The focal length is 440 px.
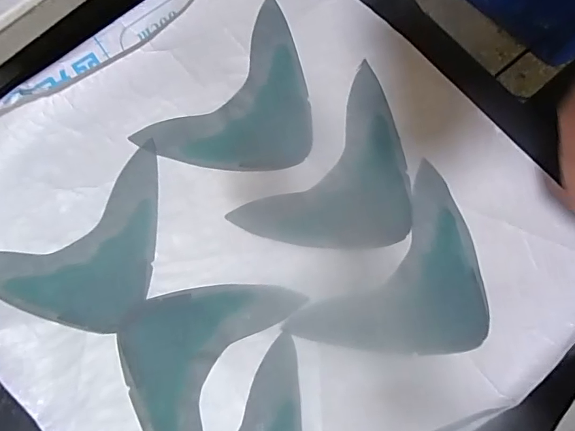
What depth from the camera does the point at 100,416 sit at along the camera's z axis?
0.33 metres

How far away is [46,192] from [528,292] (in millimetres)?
393

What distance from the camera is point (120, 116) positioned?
1.211 ft

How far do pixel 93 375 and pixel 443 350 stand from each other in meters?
0.27

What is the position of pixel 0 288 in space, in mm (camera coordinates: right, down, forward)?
(-230, 58, 348)

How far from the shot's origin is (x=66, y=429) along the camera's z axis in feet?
1.08

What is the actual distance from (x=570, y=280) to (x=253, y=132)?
0.910 ft

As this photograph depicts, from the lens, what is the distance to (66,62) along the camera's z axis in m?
0.35

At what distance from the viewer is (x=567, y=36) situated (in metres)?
1.06

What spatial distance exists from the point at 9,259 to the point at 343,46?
0.33m

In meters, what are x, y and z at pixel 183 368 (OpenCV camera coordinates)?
(-0.080, 0.119, 0.340)

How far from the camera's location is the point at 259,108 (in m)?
0.38

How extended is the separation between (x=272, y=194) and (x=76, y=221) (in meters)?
0.16

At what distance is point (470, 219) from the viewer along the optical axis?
359 mm

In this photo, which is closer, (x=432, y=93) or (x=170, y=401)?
(x=170, y=401)

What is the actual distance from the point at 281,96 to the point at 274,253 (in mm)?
138

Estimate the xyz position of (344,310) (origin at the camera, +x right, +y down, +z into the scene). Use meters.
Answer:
(0.045, 0.076, 0.354)

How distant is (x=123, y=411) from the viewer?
332mm

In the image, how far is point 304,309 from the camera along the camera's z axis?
13.93 inches

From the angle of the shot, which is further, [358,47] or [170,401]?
[358,47]

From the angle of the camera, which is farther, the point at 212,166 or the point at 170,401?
the point at 212,166
